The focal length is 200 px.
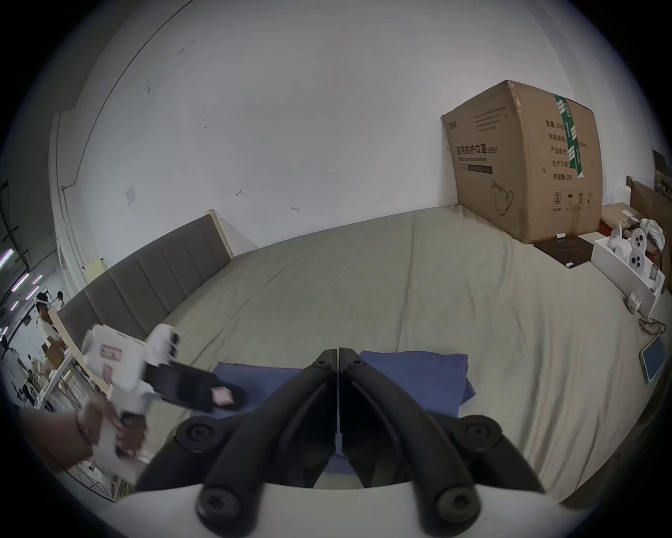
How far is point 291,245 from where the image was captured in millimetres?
1041

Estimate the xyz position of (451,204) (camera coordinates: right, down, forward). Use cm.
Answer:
(63.1, -35.3, 93.2)

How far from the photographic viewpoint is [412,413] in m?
0.052

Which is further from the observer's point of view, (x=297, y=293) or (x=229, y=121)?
(x=229, y=121)

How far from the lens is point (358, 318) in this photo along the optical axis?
0.398 m

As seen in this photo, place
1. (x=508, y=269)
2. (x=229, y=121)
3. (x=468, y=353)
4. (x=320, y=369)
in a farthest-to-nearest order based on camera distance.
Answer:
(x=229, y=121) → (x=508, y=269) → (x=468, y=353) → (x=320, y=369)

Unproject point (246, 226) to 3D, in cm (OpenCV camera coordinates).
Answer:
(-59.1, -28.6, 121.1)

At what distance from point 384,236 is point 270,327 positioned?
1.768 feet

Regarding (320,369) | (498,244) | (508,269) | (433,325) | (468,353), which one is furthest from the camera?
(498,244)

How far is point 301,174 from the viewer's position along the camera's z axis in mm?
1014

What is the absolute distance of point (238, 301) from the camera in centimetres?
63.3

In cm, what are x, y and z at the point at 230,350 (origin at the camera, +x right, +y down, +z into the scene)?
(-25.1, 19.4, 40.7)

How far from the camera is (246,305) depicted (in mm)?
584

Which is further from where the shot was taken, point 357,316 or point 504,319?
point 357,316

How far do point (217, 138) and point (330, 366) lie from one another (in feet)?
4.726

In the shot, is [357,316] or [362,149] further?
[362,149]

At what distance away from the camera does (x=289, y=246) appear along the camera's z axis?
103.6cm

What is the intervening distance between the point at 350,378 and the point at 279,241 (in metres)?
1.231

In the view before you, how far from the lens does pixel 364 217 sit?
1.089 meters

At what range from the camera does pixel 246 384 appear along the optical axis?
0.961ft

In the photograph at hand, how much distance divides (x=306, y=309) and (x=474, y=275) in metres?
0.415

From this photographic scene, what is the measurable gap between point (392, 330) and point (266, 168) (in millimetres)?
1094

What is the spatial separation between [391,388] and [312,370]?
0.038 m
